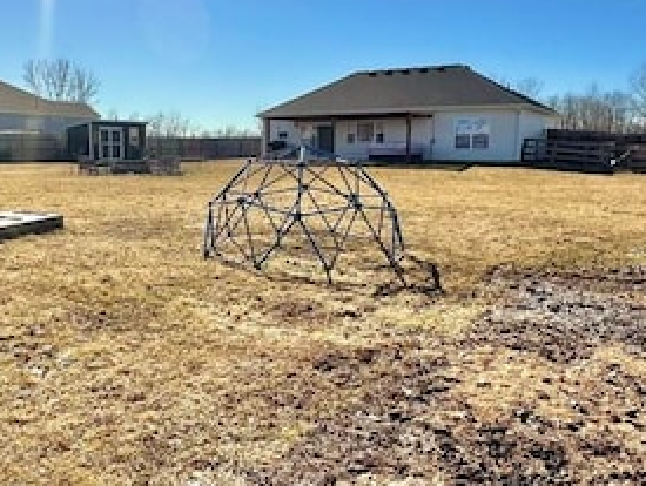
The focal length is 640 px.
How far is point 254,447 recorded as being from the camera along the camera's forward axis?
3094 mm

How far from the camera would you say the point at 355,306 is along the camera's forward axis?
5794 millimetres

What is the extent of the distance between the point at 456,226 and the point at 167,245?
16.4 ft

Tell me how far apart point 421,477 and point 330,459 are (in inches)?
16.6

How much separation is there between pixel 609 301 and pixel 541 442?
3.41 meters

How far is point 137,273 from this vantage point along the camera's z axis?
660cm

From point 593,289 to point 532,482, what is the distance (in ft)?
14.1

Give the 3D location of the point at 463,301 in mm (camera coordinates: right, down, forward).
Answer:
(1263, 538, 6122)

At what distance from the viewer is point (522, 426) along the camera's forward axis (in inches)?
139

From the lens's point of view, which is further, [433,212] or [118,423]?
[433,212]

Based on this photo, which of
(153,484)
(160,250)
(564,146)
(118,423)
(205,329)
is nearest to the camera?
(153,484)

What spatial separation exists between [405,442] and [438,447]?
0.16m

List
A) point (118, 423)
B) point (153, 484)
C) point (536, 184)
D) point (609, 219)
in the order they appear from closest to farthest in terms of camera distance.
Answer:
point (153, 484), point (118, 423), point (609, 219), point (536, 184)

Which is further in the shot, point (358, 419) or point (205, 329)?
point (205, 329)

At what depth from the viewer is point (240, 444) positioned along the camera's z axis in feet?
10.2

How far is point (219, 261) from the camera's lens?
24.3 ft

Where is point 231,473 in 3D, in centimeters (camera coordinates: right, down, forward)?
(-42, 102, 283)

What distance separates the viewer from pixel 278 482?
2.79 m

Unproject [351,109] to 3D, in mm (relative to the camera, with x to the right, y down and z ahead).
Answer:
(1150, -6381, 30462)

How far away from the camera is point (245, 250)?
8158 mm

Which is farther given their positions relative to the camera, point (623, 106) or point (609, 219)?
point (623, 106)

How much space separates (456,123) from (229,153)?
50.5ft

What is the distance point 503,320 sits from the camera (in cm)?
555
